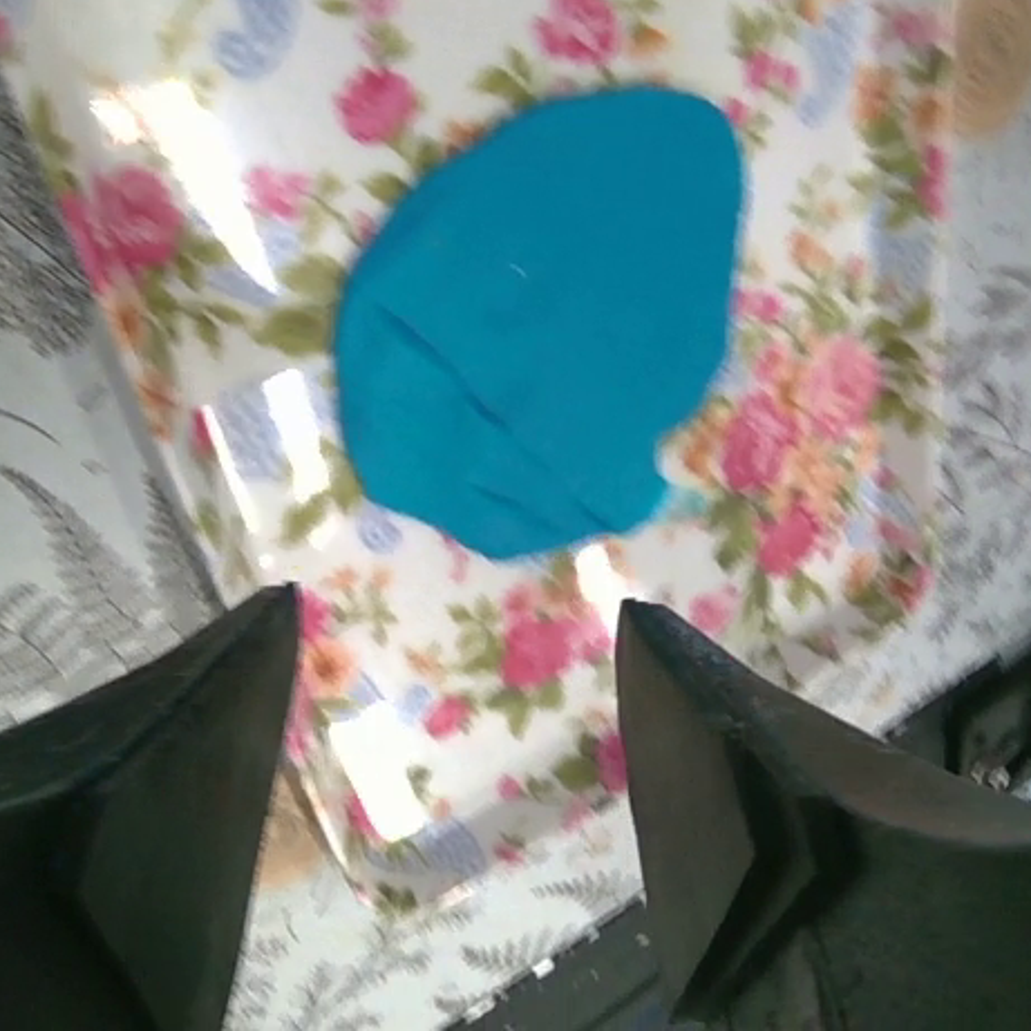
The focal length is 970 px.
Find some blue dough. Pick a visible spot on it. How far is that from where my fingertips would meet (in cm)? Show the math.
Where the fingertips would meet: pixel (455, 626), depth ~ 14.9 cm
Blue dough: pixel (533, 305), depth ~ 22.3 cm
Forward = object depth - fingertip depth = 22.3 - 14.9 = 7.4 cm
Right of the fingertips ~ 1.7 cm
Down from the fingertips ~ -6.5 cm
Straight-line distance = sqrt(forward**2 + right**2 + down**2) = sqrt(7.4**2 + 1.7**2 + (-6.5)**2) = 10.0 cm
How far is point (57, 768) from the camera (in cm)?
7.9
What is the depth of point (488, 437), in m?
0.232
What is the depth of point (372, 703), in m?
0.250
